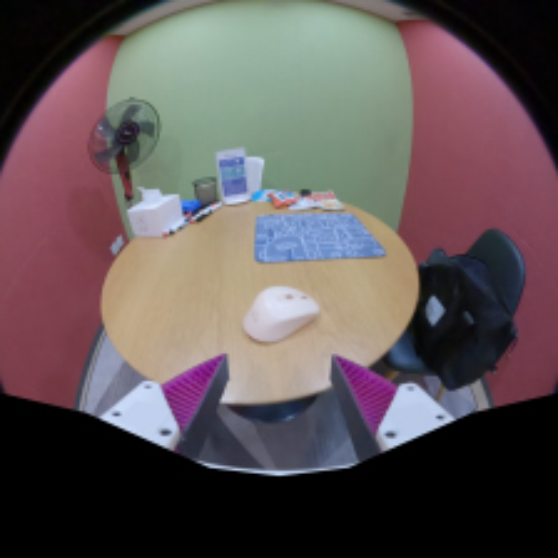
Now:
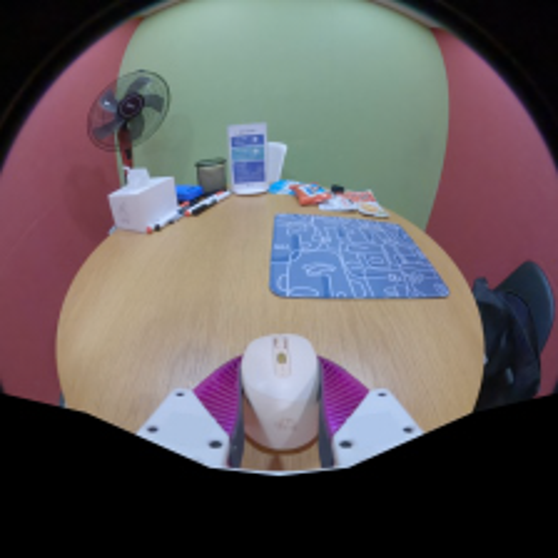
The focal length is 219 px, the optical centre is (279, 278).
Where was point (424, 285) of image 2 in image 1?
[364, 249]
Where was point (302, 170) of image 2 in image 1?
[280, 178]
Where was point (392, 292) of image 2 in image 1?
[336, 255]
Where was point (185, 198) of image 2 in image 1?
[188, 209]
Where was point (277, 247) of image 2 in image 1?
[258, 236]
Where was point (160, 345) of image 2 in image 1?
[189, 294]
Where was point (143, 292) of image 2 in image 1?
[171, 271]
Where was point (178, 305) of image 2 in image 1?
[198, 274]
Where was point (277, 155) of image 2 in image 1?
[256, 169]
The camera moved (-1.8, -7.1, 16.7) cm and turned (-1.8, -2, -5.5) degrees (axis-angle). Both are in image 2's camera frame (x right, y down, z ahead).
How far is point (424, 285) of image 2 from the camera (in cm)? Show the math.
In image 1: (364, 249)
Lens distortion: too large to triangulate
Estimated depth ≈ 29.7 cm
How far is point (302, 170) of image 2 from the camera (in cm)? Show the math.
In image 1: (280, 178)
Lens distortion: too large to triangulate
Estimated depth ≈ 125.8 cm
